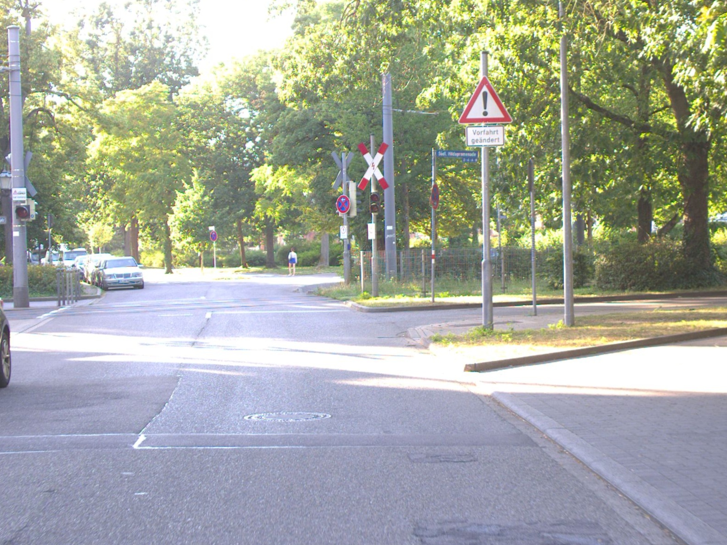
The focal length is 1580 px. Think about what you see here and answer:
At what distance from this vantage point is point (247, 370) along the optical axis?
1972cm

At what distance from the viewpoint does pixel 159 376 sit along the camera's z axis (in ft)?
62.2

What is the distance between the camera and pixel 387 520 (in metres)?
8.90

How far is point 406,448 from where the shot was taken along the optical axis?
12.0 m

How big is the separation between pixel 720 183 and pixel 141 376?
2206cm

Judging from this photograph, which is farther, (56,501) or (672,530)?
(56,501)

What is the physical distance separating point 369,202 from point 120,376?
106 feet

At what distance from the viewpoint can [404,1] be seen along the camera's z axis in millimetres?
28617

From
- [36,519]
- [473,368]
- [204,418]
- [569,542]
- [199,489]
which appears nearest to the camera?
[569,542]

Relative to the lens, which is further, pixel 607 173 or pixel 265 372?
pixel 607 173

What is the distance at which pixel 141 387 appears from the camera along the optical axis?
17.4 meters

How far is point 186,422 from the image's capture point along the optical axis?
539 inches

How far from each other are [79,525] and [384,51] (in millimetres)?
24562

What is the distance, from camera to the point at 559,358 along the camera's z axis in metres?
19.9

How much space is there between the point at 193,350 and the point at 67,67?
1484 inches

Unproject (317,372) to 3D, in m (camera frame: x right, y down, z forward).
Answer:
(-0.57, 1.22, 19.39)

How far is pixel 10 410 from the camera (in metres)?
15.2

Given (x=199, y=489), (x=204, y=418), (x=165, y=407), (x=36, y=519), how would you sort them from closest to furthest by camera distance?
1. (x=36, y=519)
2. (x=199, y=489)
3. (x=204, y=418)
4. (x=165, y=407)

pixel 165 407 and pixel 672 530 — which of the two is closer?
pixel 672 530

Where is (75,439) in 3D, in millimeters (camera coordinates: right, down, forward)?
(-2283, 1317, 12534)

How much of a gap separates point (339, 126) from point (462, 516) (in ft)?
163

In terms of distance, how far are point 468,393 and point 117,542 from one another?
8.70 m

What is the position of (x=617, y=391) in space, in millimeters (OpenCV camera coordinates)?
(2556, 1187, 15928)
